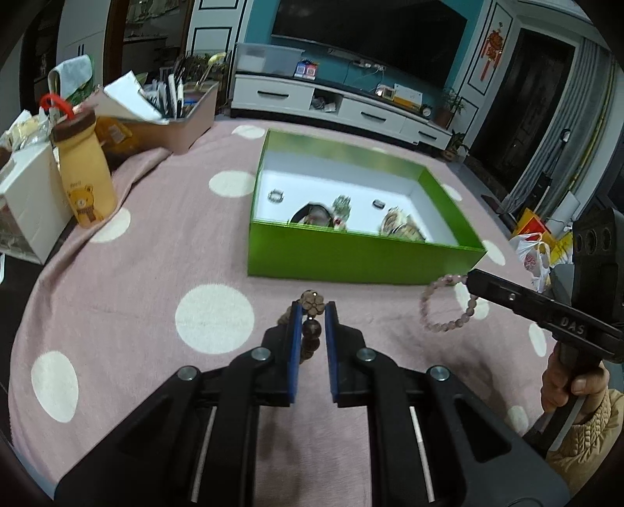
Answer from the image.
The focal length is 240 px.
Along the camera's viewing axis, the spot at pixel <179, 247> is 0.23 m out.
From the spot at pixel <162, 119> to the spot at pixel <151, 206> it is 0.17 m.
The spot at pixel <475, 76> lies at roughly 1.60 m from the camera.
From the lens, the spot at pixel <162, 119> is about 0.29 m away.
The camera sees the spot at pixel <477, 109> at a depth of 1.91 m.
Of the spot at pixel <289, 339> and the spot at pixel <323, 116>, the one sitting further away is the spot at pixel <323, 116>.
